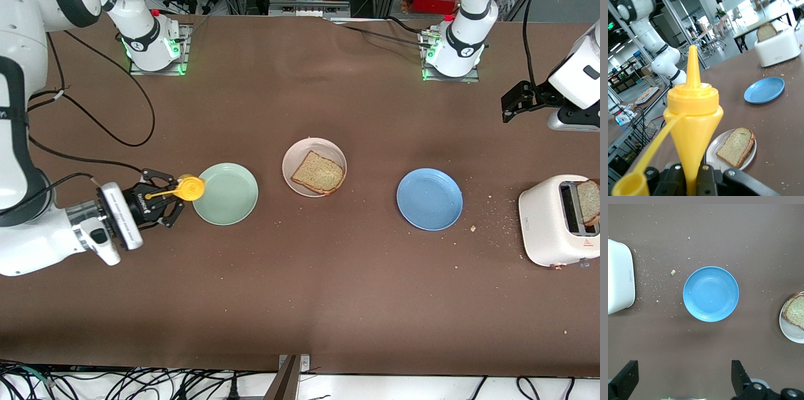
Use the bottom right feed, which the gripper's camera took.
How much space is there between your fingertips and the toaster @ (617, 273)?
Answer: 15.2 inches.
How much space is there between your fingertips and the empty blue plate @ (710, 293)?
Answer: 16.9 inches.
